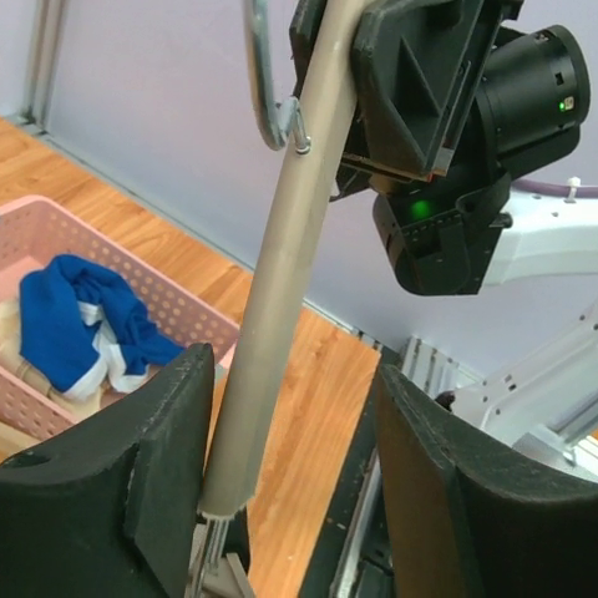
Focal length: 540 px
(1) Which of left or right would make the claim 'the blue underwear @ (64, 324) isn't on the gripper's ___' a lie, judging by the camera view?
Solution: left
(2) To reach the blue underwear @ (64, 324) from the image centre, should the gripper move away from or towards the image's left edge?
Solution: towards
